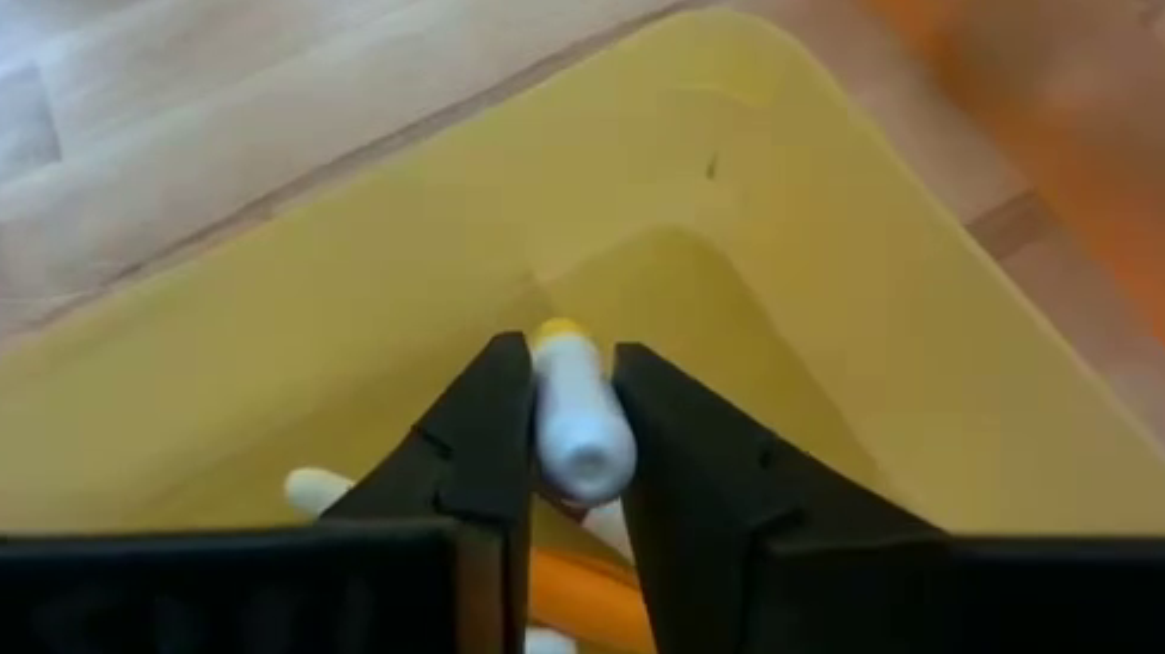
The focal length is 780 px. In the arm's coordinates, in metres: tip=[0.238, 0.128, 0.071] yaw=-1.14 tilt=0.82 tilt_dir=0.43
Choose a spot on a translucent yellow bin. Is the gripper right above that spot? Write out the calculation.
Translucent yellow bin: at (676, 199)
Where the gripper would land: (581, 373)
Gap right in the image ≈ 0.032 m
Gap up in the image ≈ 0.067 m
Image right, in the arm's axes = (cos(yaw), sin(yaw)) = (cos(-1.14), sin(-1.14)) = (0.418, -0.909)
Image up, in the arm's axes = (-sin(yaw), cos(yaw)) = (0.909, 0.418)
Move = gap right · image right + gap up · image up = 0.032 · (0.418, -0.909) + 0.067 · (0.909, 0.418) = (0.074, -0.001) m
Goal = tip + move = (0.238, 0.128) + (0.074, -0.001) = (0.312, 0.127) m
Distance to move = √(0.074² + (-0.001)²) = 0.074 m
Lined up (within 0.02 m)? 0.074 ≥ 0.02, so no
